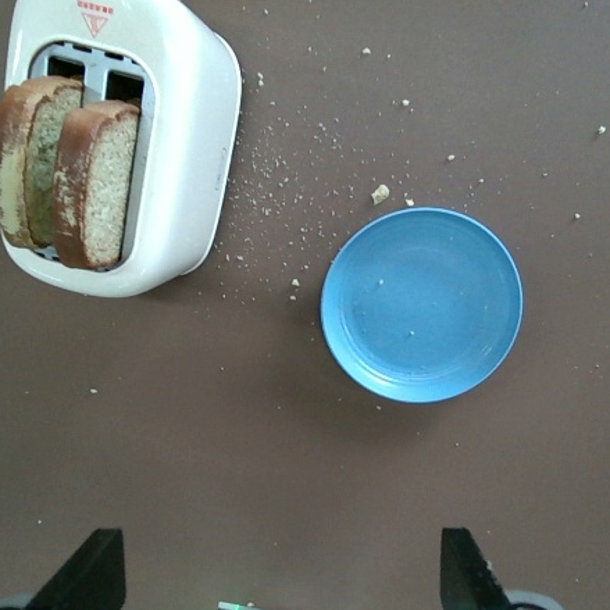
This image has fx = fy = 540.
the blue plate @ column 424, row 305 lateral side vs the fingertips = right
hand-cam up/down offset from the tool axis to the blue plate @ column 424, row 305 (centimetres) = up: 6.1
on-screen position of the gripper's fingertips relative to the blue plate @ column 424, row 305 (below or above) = below
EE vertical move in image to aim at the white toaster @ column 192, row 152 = up
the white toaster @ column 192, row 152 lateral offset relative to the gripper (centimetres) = left: 8.3
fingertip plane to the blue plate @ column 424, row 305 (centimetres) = 39.1
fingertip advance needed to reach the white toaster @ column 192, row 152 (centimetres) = 24.7
